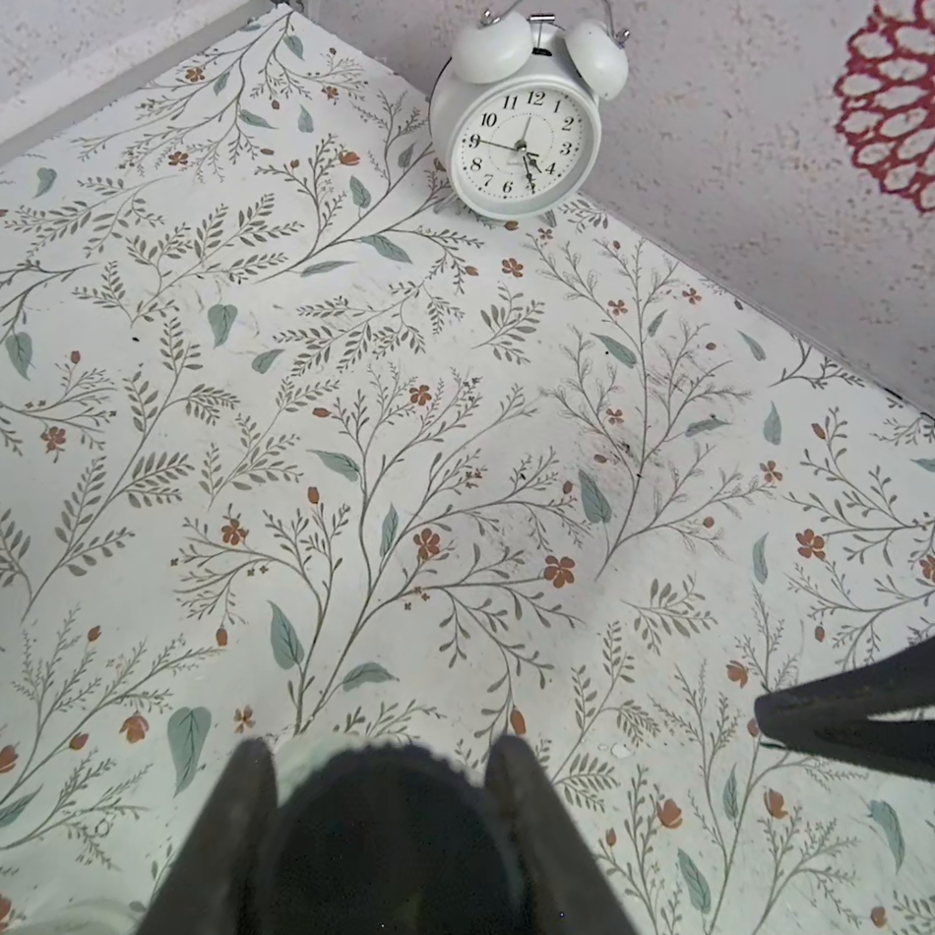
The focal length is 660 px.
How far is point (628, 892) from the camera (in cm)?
29.1
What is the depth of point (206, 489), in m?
0.356
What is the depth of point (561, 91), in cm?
40.5
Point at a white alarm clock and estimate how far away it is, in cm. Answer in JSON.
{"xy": [526, 80], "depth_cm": 39.8}
